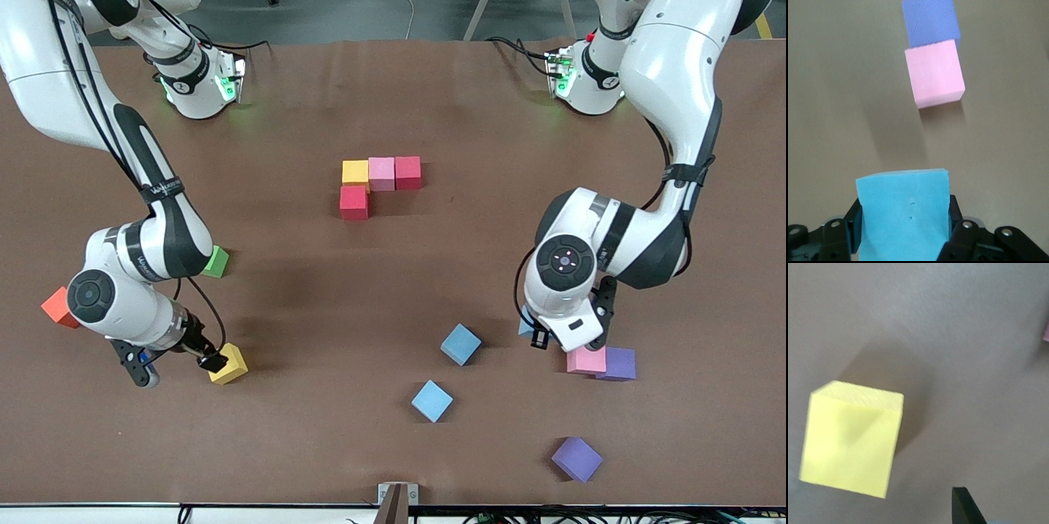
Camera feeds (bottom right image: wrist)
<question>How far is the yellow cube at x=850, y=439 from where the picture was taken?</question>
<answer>about 0.19 metres</answer>
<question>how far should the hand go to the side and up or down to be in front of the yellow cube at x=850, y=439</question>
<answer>0.01 metres to the left; 0.02 metres up</answer>
